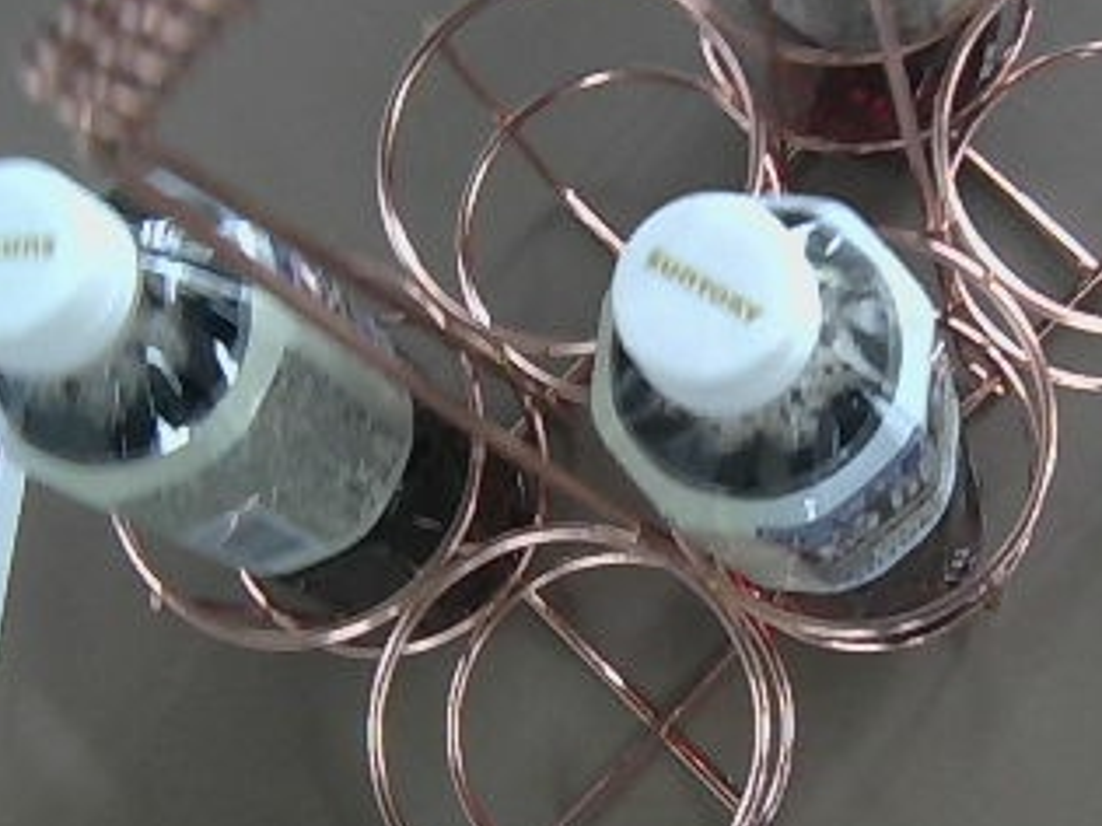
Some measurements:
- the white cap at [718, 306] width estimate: 0.032 meters.
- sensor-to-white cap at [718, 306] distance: 0.252 meters.
